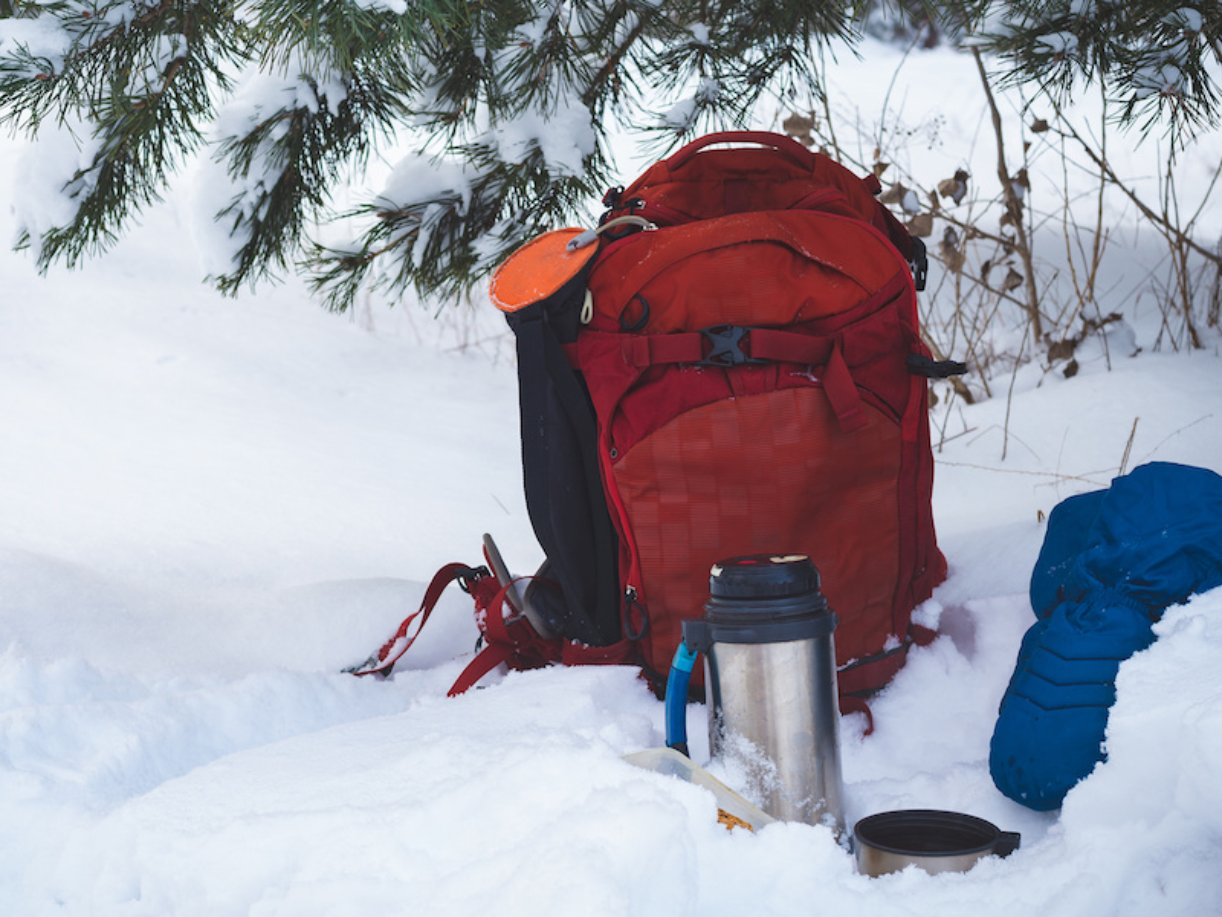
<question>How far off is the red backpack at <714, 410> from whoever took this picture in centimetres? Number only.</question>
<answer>130.4</answer>
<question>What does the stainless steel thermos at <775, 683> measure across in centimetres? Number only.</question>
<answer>11.1</answer>
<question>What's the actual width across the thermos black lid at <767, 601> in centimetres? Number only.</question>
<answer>9.8</answer>
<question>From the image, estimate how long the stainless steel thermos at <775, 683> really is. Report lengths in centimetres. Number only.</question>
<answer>23.0</answer>
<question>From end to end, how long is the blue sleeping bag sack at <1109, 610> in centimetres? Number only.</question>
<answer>35.1</answer>
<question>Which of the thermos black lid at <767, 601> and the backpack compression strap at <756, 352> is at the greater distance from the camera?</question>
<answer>backpack compression strap</answer>
